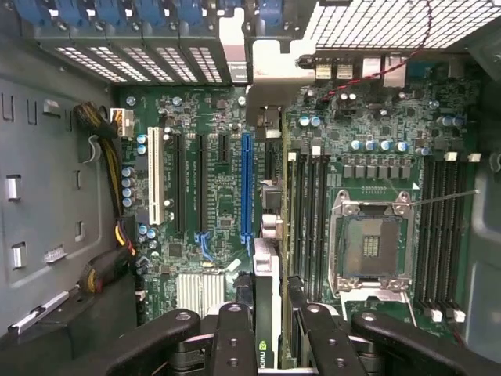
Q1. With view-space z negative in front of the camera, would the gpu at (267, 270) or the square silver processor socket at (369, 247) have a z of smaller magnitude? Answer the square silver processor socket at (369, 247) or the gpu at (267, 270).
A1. the gpu

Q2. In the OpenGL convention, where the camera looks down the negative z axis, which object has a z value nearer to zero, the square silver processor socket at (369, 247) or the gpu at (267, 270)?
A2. the gpu

